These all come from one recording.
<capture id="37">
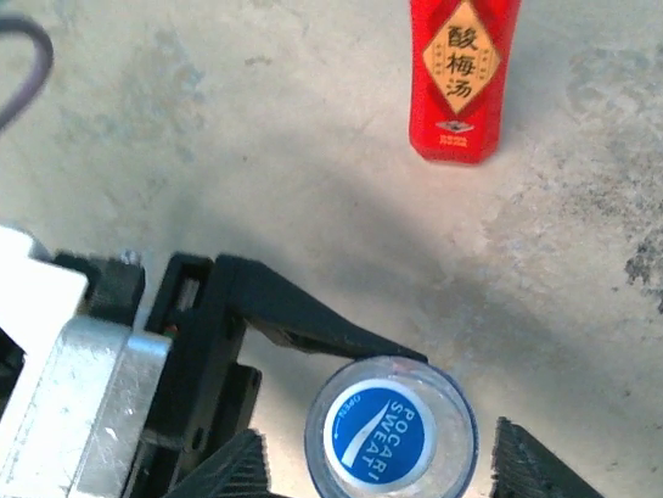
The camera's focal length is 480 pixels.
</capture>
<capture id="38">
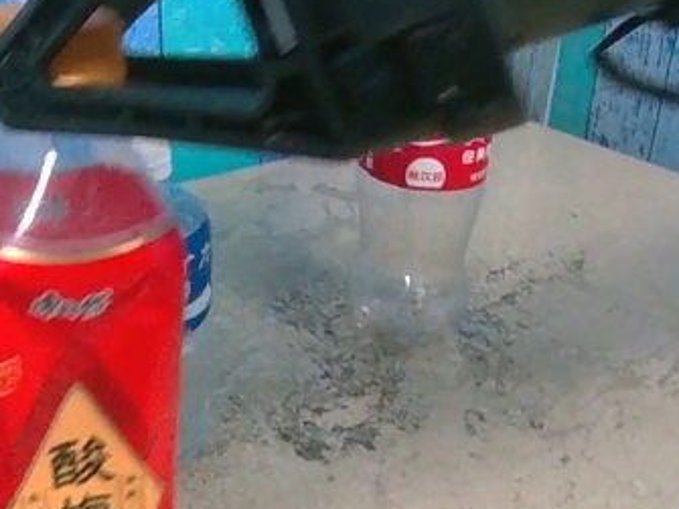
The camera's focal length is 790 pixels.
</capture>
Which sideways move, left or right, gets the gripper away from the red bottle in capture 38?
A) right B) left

A) right

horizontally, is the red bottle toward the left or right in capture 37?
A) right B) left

A) right

